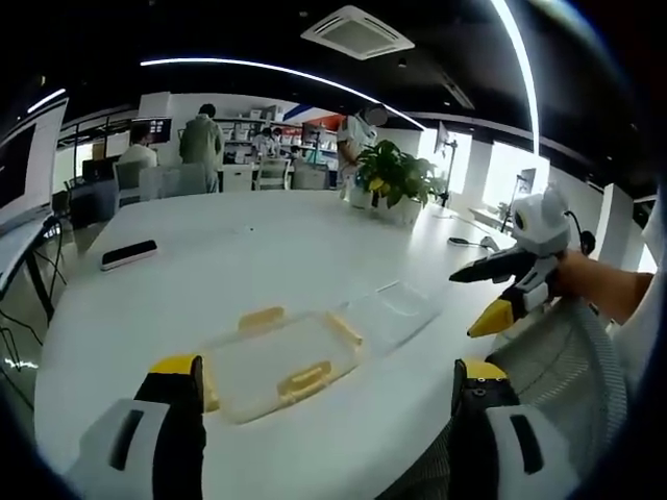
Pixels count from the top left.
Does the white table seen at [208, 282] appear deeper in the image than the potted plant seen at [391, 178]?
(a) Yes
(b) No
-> (b)
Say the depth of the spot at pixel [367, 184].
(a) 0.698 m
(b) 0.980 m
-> (b)
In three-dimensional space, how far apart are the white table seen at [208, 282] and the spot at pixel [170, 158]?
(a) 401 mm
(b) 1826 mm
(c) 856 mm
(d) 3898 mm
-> (d)
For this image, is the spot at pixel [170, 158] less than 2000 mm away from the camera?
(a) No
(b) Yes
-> (a)
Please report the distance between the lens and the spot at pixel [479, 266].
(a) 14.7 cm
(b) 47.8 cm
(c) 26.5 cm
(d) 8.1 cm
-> (c)
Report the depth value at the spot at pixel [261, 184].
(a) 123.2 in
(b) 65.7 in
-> (a)
